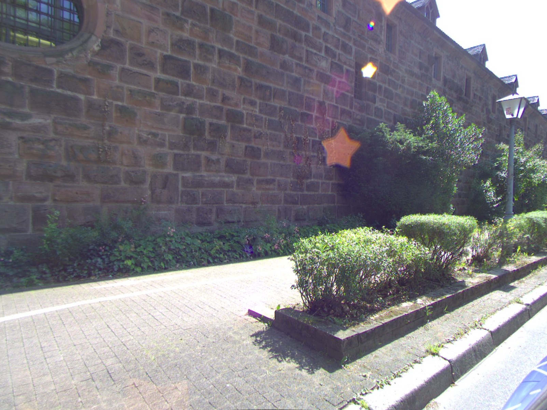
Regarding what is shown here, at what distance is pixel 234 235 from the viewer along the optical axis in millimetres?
7325

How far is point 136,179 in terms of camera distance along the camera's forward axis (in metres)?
6.89

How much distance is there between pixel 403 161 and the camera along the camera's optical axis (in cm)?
1102

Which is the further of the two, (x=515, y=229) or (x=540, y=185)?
(x=540, y=185)

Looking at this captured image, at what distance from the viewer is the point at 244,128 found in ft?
28.4

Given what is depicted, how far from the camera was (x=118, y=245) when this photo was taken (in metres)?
5.83

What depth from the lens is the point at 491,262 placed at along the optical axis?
240 inches

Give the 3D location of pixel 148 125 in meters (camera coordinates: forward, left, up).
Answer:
(7.05, 2.62, 1.59)

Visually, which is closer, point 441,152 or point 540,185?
point 441,152

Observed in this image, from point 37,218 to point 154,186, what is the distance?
214 centimetres

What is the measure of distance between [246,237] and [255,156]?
2.63 meters

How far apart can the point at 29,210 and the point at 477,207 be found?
1827 cm

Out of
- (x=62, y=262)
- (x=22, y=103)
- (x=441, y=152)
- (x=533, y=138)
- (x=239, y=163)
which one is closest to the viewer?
(x=62, y=262)

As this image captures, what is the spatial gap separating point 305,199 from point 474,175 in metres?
14.1

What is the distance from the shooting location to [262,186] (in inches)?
360

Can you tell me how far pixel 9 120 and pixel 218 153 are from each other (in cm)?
404

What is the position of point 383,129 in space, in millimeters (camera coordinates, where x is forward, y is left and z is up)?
(10702, -3458, 2299)

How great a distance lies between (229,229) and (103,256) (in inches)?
106

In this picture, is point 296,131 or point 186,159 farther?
point 296,131

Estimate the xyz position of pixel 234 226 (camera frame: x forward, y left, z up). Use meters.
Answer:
(8.34, 0.96, -0.51)

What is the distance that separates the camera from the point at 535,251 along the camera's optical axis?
763cm

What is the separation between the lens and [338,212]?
11.4m

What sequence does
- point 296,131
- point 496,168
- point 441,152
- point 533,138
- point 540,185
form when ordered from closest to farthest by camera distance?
point 296,131
point 441,152
point 496,168
point 540,185
point 533,138
